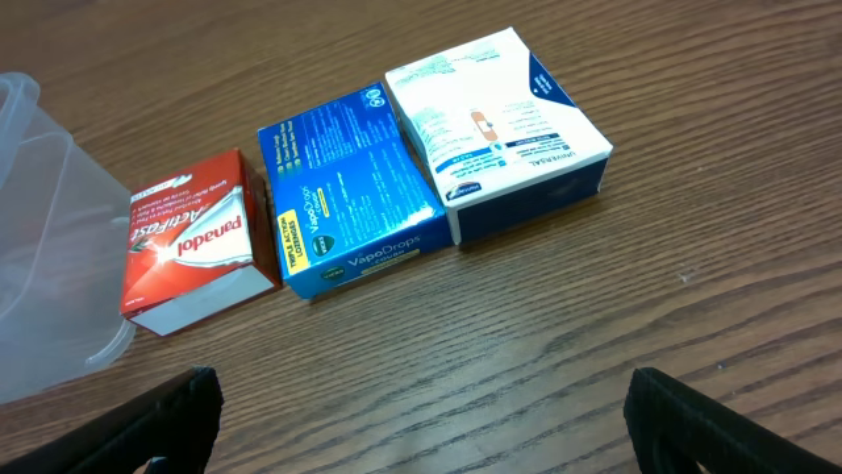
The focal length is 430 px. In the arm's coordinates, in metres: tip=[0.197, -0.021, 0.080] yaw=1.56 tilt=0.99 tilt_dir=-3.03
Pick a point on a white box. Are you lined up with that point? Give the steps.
White box: pixel (500, 132)
Spot straight below the gripper: (459, 439)
Error right in the picture ≈ 0.030 m
Error up in the picture ≈ 0.129 m
Picture right, in the arm's axes = (cos(yaw), sin(yaw)) = (cos(1.56), sin(1.56)) = (0.011, 1.000)
Picture up, in the arm's axes = (-sin(yaw), cos(yaw)) = (-1.000, 0.011)
Move = error right × picture right + error up × picture up = 0.030 × (0.011, 1.000) + 0.129 × (-1.000, 0.011) = (-0.129, 0.031) m
New position = tip + move = (0.197, -0.021) + (-0.129, 0.031) = (0.068, 0.010) m
Distance to move = √((-0.129)² + 0.031²) = 0.133 m
Lined up (within 0.02 m)? 0.133 ≥ 0.02, so no
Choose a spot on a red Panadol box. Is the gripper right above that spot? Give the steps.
Red Panadol box: pixel (191, 244)
Spot straight below the gripper: (459, 439)
Error right in the picture ≈ -0.132 m
Error up in the picture ≈ 0.091 m
Picture right, in the arm's axes = (cos(yaw), sin(yaw)) = (cos(1.56), sin(1.56)) = (0.011, 1.000)
Picture up, in the arm's axes = (-sin(yaw), cos(yaw)) = (-1.000, 0.011)
Move = error right × picture right + error up × picture up = -0.132 × (0.011, 1.000) + 0.091 × (-1.000, 0.011) = (-0.092, -0.131) m
New position = tip + move = (0.197, -0.021) + (-0.092, -0.131) = (0.105, -0.152) m
Distance to move = √((-0.092)² + (-0.131)²) = 0.160 m
Lined up (within 0.02 m)? 0.160 ≥ 0.02, so no
